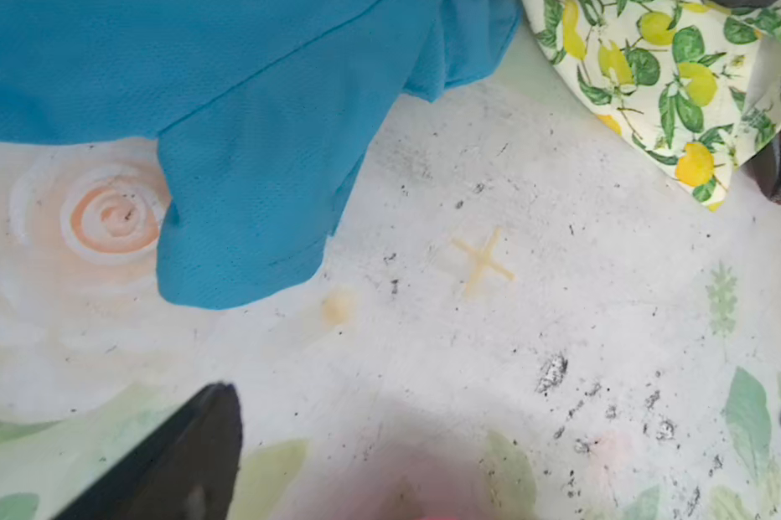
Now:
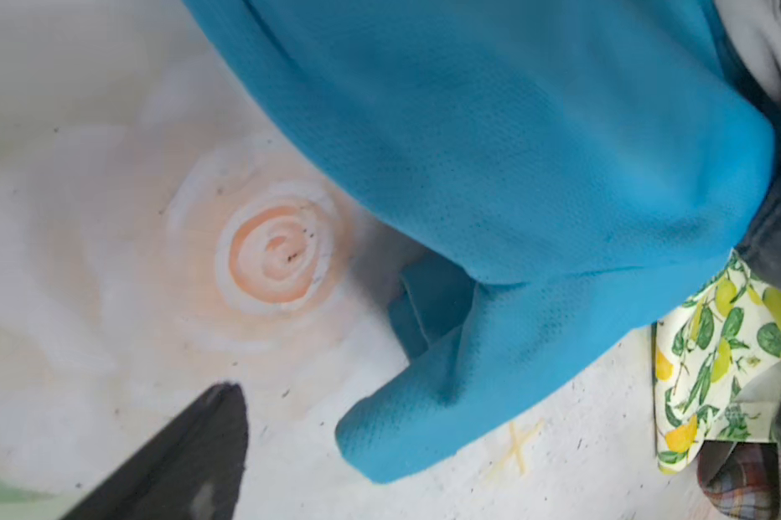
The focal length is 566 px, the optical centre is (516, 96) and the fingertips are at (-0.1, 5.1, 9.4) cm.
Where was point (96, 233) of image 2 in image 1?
out of view
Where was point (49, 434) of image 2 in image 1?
[30, 386]
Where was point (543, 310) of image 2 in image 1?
[221, 128]
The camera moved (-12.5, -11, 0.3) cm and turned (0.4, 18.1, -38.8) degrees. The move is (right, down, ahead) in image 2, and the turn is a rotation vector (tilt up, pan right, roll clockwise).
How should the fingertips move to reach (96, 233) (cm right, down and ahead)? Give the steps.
Same point in image 1: out of view, so can't triangulate
Depth by eye ≈ 11.4 cm
Right of the camera ≈ -8.5 cm
Down from the camera ≈ 2.6 cm
From the fingertips = (right, down, depth) − fingertips = (-8.5, 2.6, 11.4) − (-0.1, 5.1, 9.4) = (-8.4, -2.5, 2.0) cm
Would closing now pinch that exact spot? no
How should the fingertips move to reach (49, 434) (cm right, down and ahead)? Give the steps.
Same point in image 1: (30, 386)
Lens distortion: small
Corrected for the turn = (30, 386) rotated by (-0.4, -18.1, 38.8) degrees = (-556, -100)
Parallax in x = -556 − 49 = -605 px
Pixels from centre = -556 − 516 = -1072 px
Depth = (focal length × move right − pixels from centre × move ahead) / parallax = (566 × (-12.5) − (-1072) × 0.3) / (-605) = (-7075 − (-321.6)) / (-605) = -6753.4 / (-605) = 11.2 cm
Right of the camera ≈ -9.2 cm
Down from the camera ≈ 6.3 cm
From the fingertips = (right, down, depth) − fingertips = (-9.2, 6.3, 11.2) − (-0.1, 5.1, 9.4) = (-9.1, 1.2, 1.8) cm
Would closing now pinch that exact spot? no
